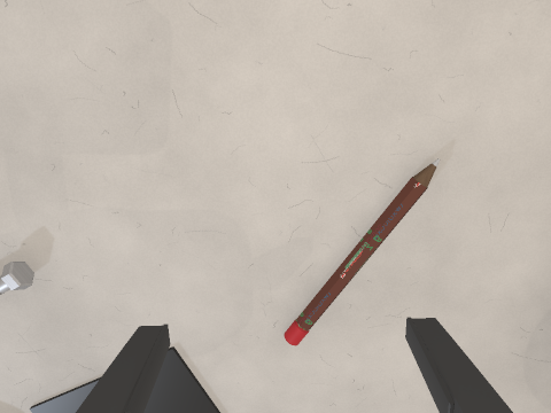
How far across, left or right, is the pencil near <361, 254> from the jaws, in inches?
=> 1.3 in to the right, more or less.
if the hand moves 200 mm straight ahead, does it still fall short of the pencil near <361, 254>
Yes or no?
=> No
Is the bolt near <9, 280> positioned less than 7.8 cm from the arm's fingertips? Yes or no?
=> No
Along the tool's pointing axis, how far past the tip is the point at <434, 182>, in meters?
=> Roughly 0.090 m ahead of the tips.
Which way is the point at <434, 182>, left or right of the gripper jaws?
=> Right!
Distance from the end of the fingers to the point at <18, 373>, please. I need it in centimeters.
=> The point at <18, 373> is 19.7 cm away.
